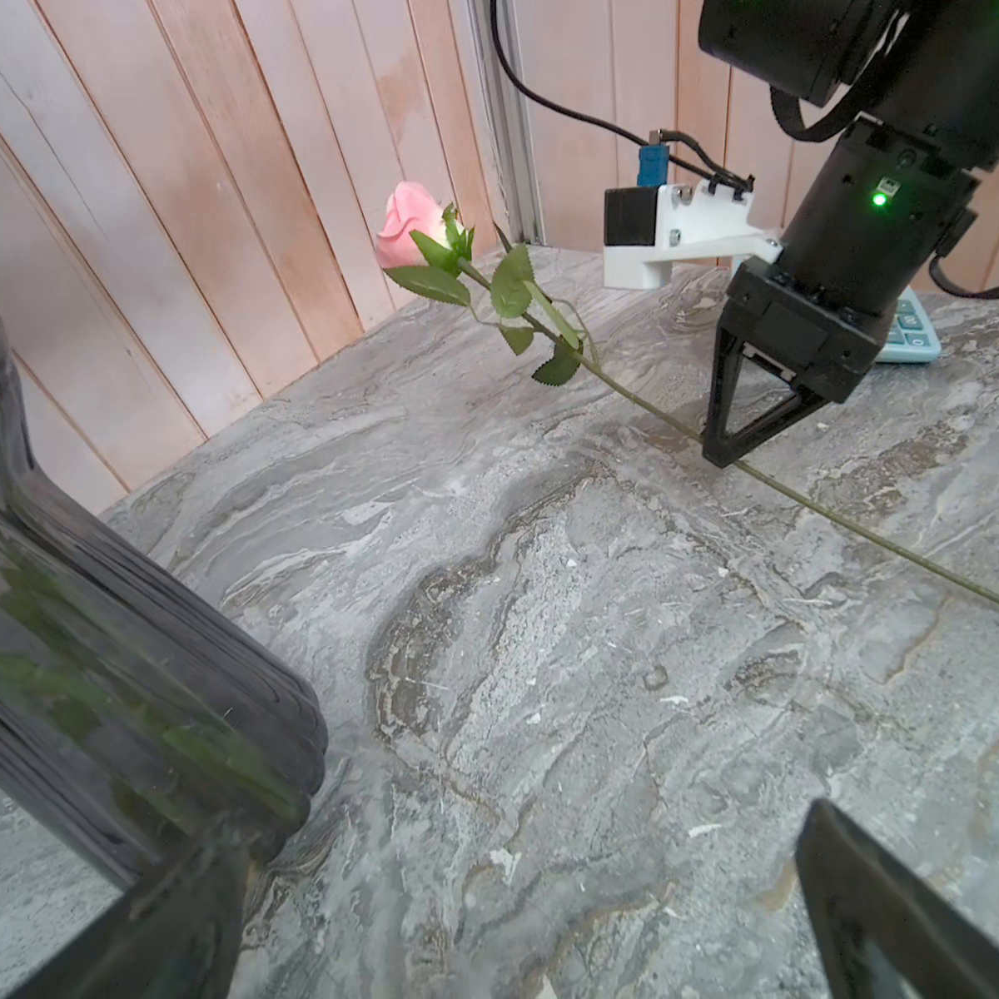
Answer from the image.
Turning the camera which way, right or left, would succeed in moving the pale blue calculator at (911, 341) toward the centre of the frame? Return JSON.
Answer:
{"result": "right"}
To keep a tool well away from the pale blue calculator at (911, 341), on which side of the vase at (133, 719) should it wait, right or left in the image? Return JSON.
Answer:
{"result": "left"}
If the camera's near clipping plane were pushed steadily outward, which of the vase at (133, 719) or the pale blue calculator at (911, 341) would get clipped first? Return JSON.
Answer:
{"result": "the vase"}
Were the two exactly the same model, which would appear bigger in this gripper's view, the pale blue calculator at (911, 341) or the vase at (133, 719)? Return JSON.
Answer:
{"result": "the vase"}
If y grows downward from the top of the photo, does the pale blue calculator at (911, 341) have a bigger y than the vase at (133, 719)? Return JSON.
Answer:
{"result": "no"}
